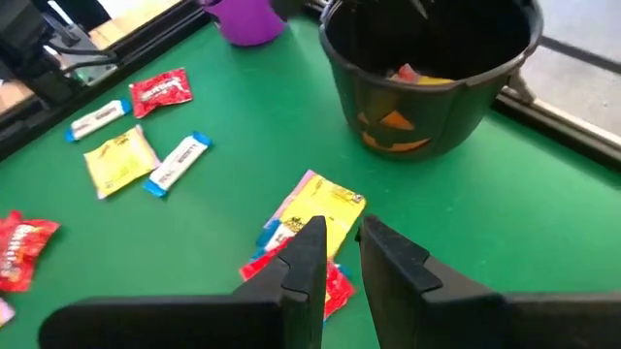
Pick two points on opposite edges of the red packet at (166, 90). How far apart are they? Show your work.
Actual size ≈ 8.3 cm
Opposite edges: (133, 102), (188, 83)
Apparent size = √((188 - 133)² + (102 - 83)²) = 58 px
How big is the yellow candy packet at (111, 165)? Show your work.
Actual size ≈ 8.1 cm
Opposite edges: (91, 177), (149, 145)
Apparent size = √((149 - 91)² + (177 - 145)²) = 66 px
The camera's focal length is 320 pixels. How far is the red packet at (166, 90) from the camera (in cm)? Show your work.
Depth = focal length × actual size / apparent size = 320 × 8.3 / 58 = 45.8 cm
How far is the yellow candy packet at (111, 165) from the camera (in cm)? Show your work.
Depth = focal length × actual size / apparent size = 320 × 8.1 / 66 = 39.3 cm
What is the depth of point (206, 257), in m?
0.330
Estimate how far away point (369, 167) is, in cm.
35.6
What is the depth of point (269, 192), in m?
0.358
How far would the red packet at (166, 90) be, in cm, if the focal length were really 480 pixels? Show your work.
Depth = focal length × actual size / apparent size = 480 × 8.3 / 58 = 68.7 cm
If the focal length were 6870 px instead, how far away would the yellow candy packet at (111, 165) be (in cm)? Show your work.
Depth = focal length × actual size / apparent size = 6870 × 8.1 / 66 = 843.1 cm
